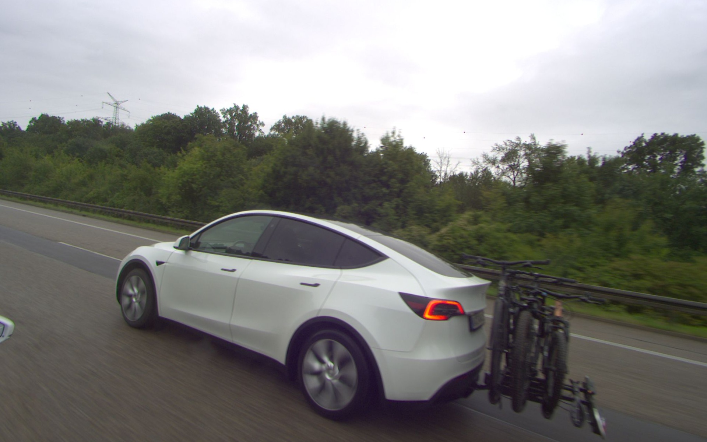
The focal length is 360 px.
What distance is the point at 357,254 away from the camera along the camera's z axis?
10.1 feet

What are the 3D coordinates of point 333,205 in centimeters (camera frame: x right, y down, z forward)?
(-119, -133, 1978)

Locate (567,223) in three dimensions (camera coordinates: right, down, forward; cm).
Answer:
(1045, -38, 1785)

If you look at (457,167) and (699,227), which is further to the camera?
(457,167)

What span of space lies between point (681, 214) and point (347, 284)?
47174mm

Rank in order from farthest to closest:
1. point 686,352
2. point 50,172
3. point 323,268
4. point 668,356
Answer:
point 50,172, point 686,352, point 668,356, point 323,268

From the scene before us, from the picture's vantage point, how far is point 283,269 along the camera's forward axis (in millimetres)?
3378

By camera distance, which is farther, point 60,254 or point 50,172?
point 50,172

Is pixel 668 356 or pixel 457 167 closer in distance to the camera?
pixel 668 356

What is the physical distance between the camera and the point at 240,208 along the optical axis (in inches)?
920

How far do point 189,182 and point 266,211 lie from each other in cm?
841

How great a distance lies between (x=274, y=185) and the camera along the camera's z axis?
70.8ft

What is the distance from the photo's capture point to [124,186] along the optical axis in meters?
31.1

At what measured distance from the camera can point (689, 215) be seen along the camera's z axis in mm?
33279

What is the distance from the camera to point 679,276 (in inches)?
497

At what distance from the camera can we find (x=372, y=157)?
73.8ft

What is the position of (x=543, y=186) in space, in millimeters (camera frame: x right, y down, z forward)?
(10302, -2323, 19907)

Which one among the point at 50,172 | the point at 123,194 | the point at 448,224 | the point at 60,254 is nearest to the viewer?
the point at 60,254

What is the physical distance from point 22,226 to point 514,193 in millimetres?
22532

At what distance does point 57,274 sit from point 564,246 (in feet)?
52.6

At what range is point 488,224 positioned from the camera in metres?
16.5

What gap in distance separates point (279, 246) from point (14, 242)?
33.4ft

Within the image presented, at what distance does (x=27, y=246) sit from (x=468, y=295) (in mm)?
11268
